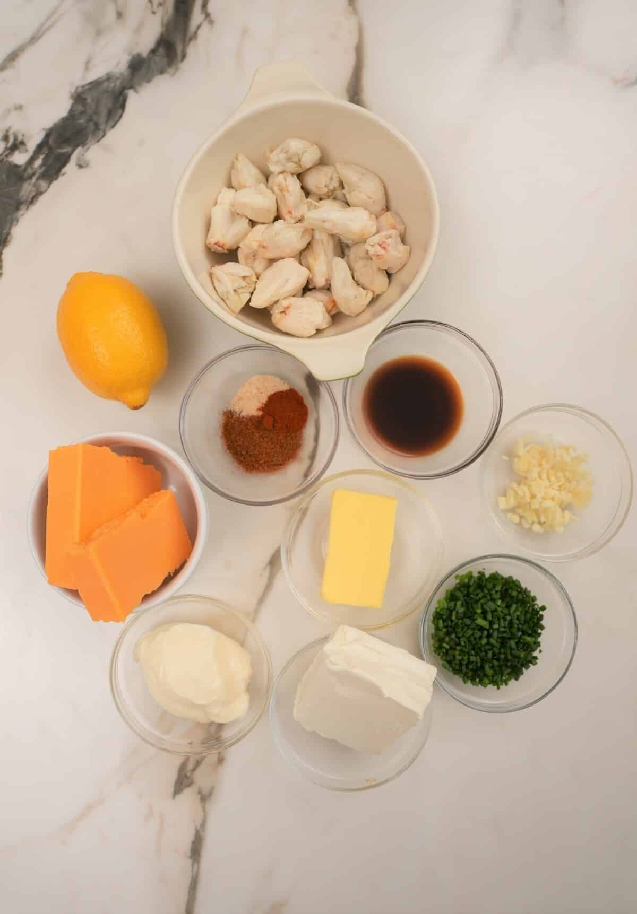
Along the viewing direction, how far away is the small glass bowl at (330, 751), in m? Reply in plain English. Answer: Seen from the camera, the small glass bowl at (330, 751) lies at a depth of 0.516 m.
Say whether the white ceramic bowl at (337, 141) is located less than 0.66 m from the camera that shot this. Reply YES or NO. Answer: YES
Need depth of the bowl of crab meat at (307, 223) from the camera. Give it in m. Reply in plain English. Answer: The depth of the bowl of crab meat at (307, 223) is 0.459 m.
distance camera the surface at (232, 474)
Give it in m. Reply in plain English. Answer: From where the picture was taken, the surface at (232, 474) is about 0.516 m away.
From the viewpoint of this shot, is the surface at (182, 365) under 0.23 m away? Reply YES or NO. Answer: NO
In this picture, how far from the camera is the surface at (617, 522), in m? Reply in plain English. Answer: In camera coordinates, the surface at (617, 522) has a depth of 0.513 m.
What depth would a depth sensor at the camera report for the surface at (532, 213), in m? Reply in plain English. Answer: In this image, the depth of the surface at (532, 213) is roughly 0.517 m.
